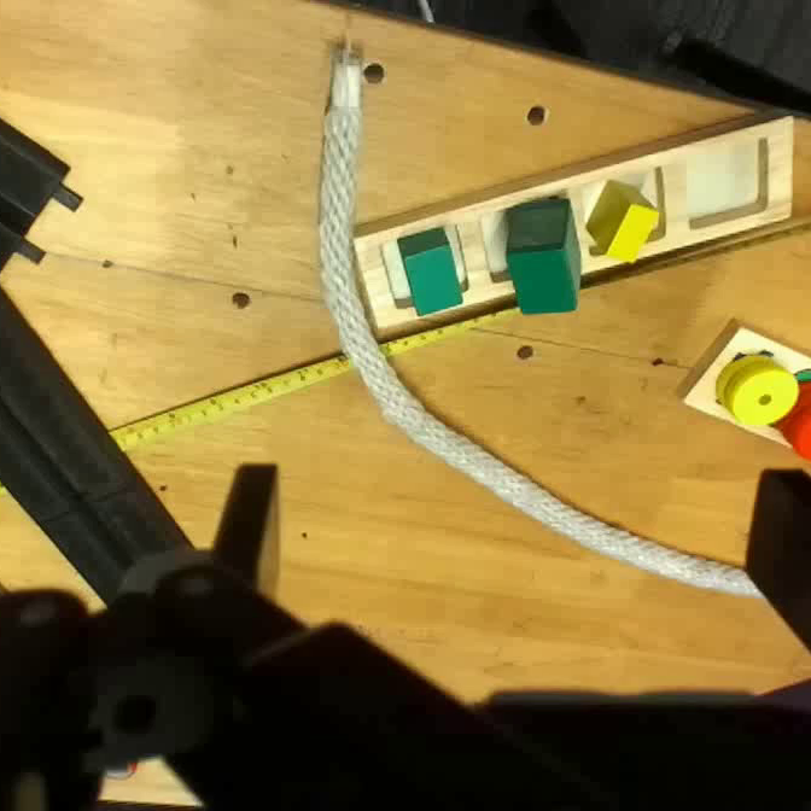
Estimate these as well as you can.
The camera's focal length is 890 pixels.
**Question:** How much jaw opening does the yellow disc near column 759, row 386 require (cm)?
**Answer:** 4.2 cm.

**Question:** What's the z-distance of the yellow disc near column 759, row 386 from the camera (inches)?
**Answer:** 19.1 in.

